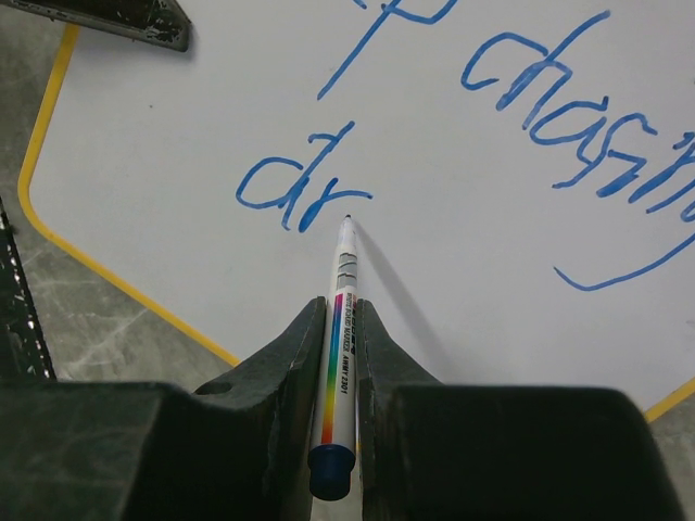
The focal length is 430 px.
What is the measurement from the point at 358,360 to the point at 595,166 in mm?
151

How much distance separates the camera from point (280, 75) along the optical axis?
194mm

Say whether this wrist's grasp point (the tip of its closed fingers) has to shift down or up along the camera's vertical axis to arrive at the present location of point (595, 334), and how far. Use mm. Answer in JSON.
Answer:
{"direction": "down", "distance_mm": 20}

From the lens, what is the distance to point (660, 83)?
17.0cm

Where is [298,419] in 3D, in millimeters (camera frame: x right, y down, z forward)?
(-12, 33, 86)

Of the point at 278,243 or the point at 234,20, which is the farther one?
the point at 278,243

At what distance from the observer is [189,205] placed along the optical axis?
22.4 cm

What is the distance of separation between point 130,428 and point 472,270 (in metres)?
0.19

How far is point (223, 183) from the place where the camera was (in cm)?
21.7

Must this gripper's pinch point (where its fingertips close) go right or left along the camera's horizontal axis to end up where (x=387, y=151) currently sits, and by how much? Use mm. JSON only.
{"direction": "right", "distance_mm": 20}

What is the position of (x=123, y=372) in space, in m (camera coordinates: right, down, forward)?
(-0.165, 0.082, 0.302)

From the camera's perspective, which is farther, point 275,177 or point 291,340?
point 275,177

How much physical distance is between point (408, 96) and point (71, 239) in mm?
203

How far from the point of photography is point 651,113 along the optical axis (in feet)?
0.57

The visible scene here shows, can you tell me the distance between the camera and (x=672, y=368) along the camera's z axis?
0.21m

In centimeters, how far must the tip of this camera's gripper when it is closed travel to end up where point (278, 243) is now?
8.6

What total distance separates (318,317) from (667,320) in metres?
0.18

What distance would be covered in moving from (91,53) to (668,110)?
260mm

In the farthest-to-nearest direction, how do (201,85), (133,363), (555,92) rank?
1. (133,363)
2. (201,85)
3. (555,92)

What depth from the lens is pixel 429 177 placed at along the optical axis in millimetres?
200

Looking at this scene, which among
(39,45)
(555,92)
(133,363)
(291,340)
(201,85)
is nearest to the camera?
(291,340)

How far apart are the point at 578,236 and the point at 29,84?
42.0cm

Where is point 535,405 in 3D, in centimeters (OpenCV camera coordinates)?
(1.5, 1.2, 3.4)

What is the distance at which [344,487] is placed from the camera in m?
0.09

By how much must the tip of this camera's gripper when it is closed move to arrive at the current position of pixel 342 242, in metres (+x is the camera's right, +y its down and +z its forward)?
(0.000, -0.025, 0.028)

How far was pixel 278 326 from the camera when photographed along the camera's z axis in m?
0.24

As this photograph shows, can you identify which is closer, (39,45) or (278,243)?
(278,243)
